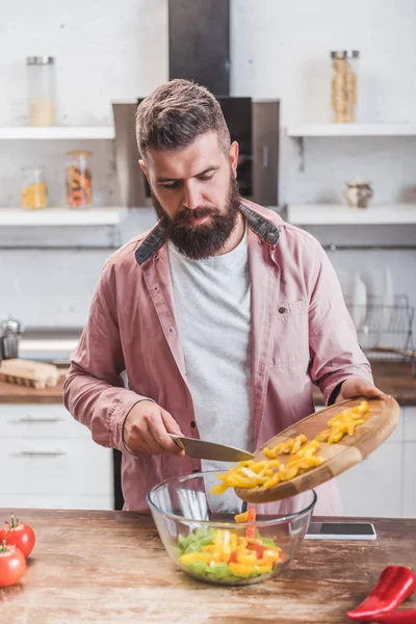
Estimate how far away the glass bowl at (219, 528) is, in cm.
147.6
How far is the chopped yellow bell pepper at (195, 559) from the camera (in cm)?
147.7
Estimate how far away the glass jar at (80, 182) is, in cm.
357.0
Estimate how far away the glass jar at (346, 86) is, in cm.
340.4
